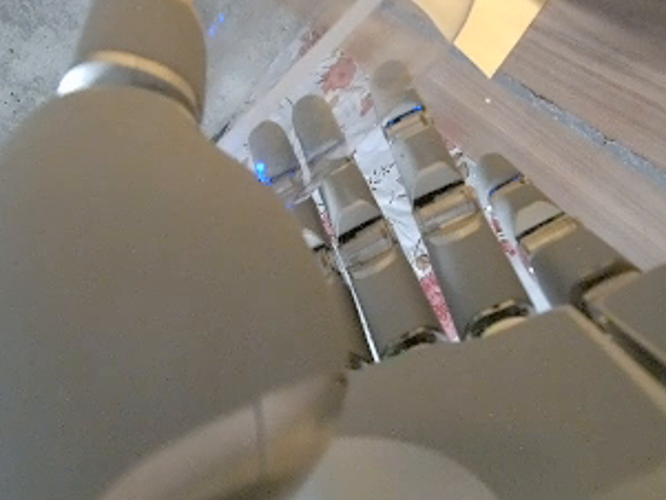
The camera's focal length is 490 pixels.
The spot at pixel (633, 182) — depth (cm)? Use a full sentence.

The spot at pixel (633, 182) lies at roughly 27.1 cm from the camera.

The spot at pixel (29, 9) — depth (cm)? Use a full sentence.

The spot at pixel (29, 9) lies at roughly 67.2 cm from the camera.

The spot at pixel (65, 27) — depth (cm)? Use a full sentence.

The spot at pixel (65, 27) lies at roughly 70.9 cm from the camera.

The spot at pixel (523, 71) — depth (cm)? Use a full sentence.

The spot at pixel (523, 71) lies at roughly 26.9 cm from the camera.

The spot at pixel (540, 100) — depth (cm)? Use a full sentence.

The spot at pixel (540, 100) lies at roughly 28.0 cm from the camera.

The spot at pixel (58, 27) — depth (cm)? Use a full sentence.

The spot at pixel (58, 27) lies at roughly 70.3 cm from the camera.

